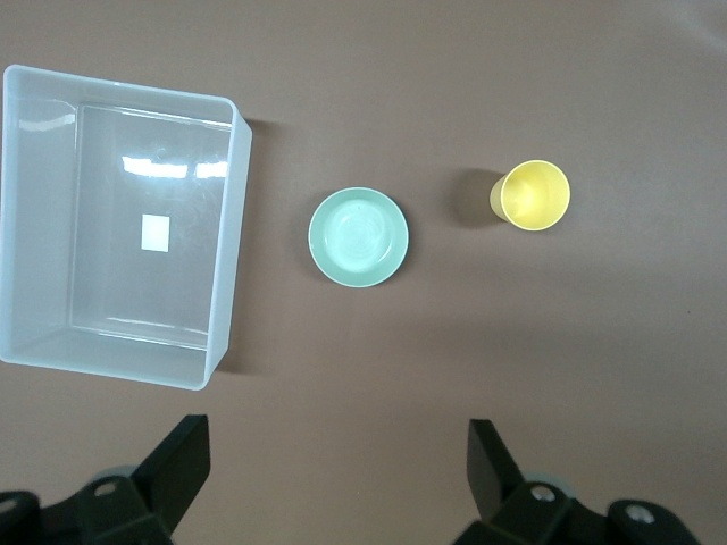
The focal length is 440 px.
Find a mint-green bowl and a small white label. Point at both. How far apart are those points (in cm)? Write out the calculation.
Mint-green bowl: pixel (359, 232), depth ≈ 56.9 cm
Small white label: pixel (155, 226), depth ≈ 57.0 cm
Gap in the image plane ≈ 26.6 cm
Depth gap = 57.0 − 56.9 = 0.1 cm
Straight-line distance = √(gap in the image plane² + depth gap²) = √(26.6² + 0.1²) = 26.6 cm
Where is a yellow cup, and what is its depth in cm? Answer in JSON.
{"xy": [531, 198], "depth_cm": 55.4}
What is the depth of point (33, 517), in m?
0.098
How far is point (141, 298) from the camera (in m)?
0.583
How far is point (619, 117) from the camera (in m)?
0.549
